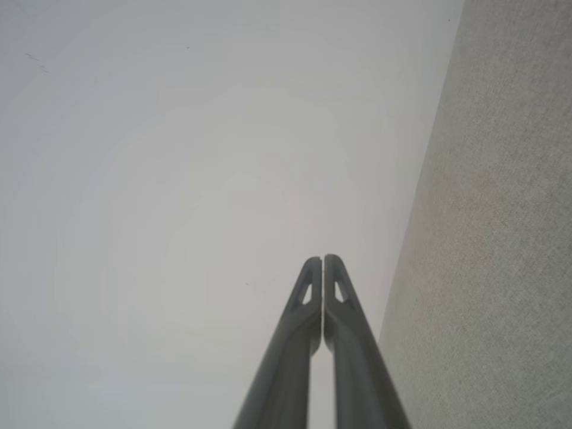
Query: closer to camera: pixel 478,397 or pixel 349,70?
Result: Pixel 478,397.
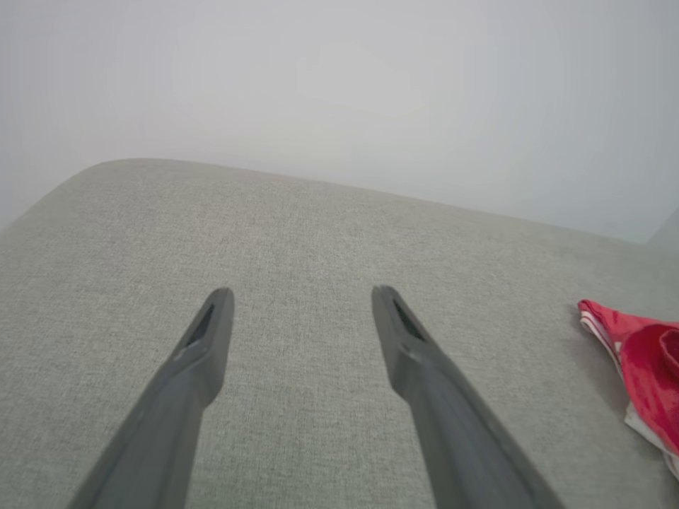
Query: closer to camera: pixel 40,31 or pixel 507,317?
Result: Pixel 507,317.
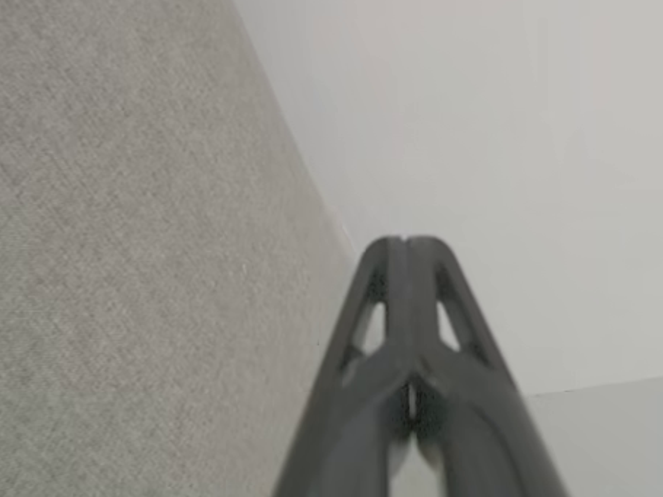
Query: closer to camera: pixel 228,117 or pixel 112,315?
Result: Pixel 112,315.
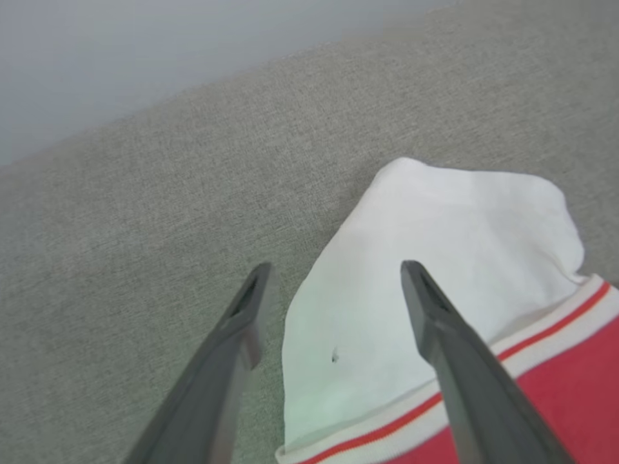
Query: closer to camera: pixel 475,257 or pixel 143,150?
Result: Pixel 475,257.
